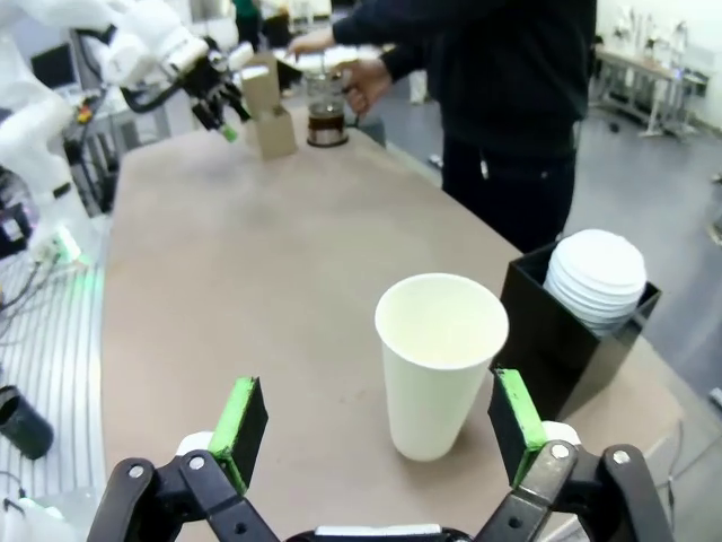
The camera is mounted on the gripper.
Prompt: i need the depth for the point at (262, 364)
Response: 45.1 cm

Prompt: From where this photo was taken, how far away is the point at (631, 174)?
Response: 284.2 cm

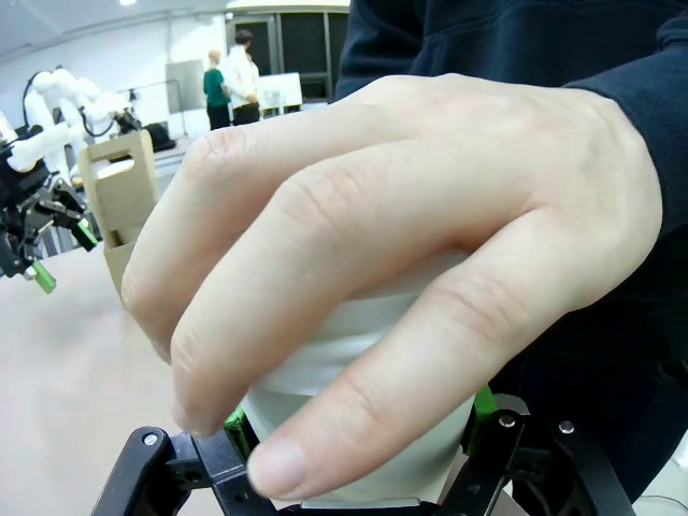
Prompt: i need the depth for the point at (111, 212)
Response: 51.3 cm

Prompt: From where this photo was taken, how far away is the point at (114, 74)?
Response: 476.0 cm

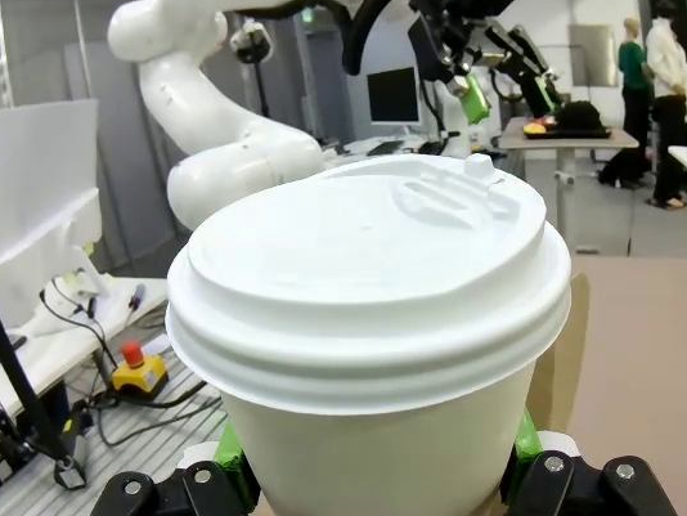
Prompt: i need the depth for the point at (391, 117)
Response: 302.0 cm

Prompt: From where this photo was taken, how far away is the point at (302, 342)?
Response: 6.9 cm

